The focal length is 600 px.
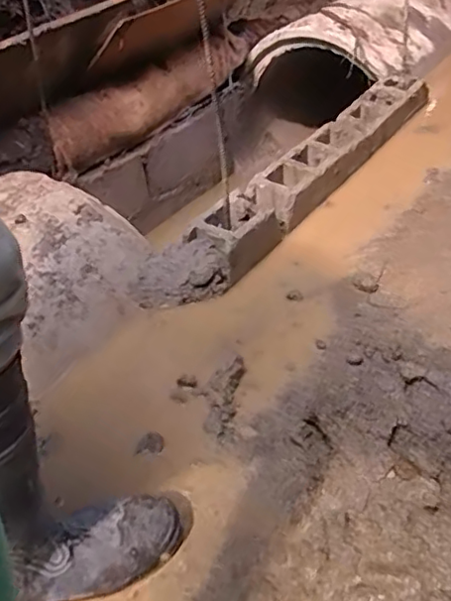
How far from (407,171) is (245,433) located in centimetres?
90.8

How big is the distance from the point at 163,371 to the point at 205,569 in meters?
0.336

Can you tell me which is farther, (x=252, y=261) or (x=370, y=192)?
(x=370, y=192)

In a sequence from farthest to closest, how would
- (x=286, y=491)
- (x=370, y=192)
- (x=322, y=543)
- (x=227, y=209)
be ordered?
(x=370, y=192), (x=227, y=209), (x=286, y=491), (x=322, y=543)

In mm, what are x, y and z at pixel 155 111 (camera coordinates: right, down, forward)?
(-230, -617, 1907)

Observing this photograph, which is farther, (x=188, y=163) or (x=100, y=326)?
(x=188, y=163)

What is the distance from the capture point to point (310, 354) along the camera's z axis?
3.470 ft

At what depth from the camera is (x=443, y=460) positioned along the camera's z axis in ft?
2.599

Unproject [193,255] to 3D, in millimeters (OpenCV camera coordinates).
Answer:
(-62, -92, 1179)

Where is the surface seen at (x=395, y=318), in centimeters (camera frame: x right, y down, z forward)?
(31.6, 3.1, 111.3)

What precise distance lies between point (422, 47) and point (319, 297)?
1.309 m

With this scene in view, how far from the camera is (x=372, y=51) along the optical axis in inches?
73.24

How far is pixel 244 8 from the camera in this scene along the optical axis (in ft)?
8.071

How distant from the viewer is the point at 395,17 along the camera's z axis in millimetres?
2038

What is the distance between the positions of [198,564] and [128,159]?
1.375 m

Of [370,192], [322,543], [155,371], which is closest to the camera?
[322,543]

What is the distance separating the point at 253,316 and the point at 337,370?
0.209 metres

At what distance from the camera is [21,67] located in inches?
56.59

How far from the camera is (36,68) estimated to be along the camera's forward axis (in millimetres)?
1440

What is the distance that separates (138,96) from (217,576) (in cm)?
145.0

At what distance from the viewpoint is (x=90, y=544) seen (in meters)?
0.773

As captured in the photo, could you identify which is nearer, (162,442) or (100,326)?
(162,442)

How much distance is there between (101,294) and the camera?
114.9 centimetres
